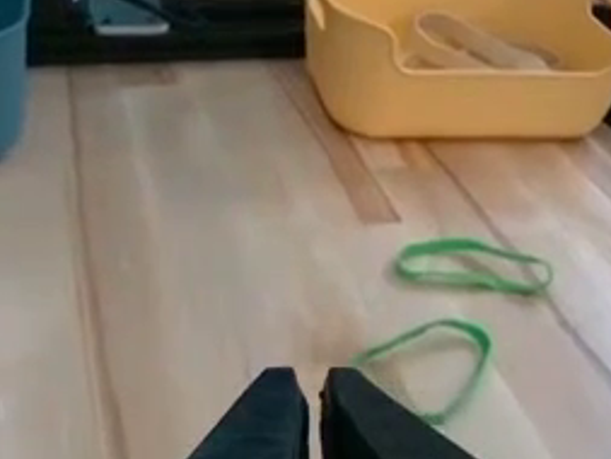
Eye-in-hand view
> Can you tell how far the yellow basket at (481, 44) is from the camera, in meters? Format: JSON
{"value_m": 0.575}
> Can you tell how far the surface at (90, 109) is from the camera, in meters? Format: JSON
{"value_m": 0.484}
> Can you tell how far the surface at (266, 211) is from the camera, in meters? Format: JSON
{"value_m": 0.417}
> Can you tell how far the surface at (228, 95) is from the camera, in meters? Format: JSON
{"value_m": 0.518}
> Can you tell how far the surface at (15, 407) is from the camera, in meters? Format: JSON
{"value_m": 0.290}
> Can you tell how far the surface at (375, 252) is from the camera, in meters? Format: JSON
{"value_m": 0.397}
